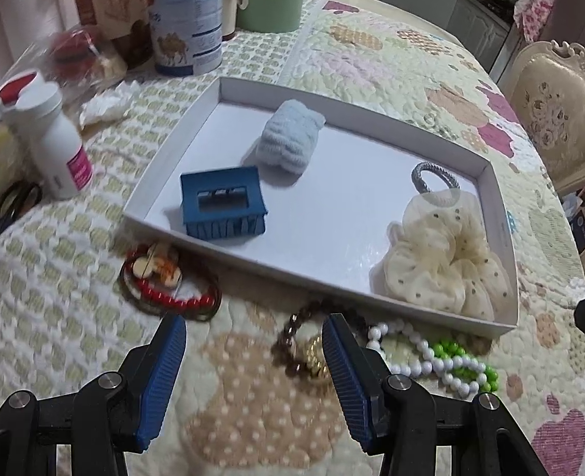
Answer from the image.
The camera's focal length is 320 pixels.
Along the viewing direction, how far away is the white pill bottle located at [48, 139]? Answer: 197 millimetres.
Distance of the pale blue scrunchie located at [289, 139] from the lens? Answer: 272 millimetres.
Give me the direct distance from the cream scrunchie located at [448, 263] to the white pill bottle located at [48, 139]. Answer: 346 millimetres.
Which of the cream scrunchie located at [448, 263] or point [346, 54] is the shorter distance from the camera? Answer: The cream scrunchie located at [448, 263].
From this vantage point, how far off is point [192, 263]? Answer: 236 millimetres.
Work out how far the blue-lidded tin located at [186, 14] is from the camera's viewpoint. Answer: 302 millimetres.
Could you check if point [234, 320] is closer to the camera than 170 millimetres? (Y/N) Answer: N.
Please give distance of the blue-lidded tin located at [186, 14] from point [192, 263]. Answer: 302 millimetres.
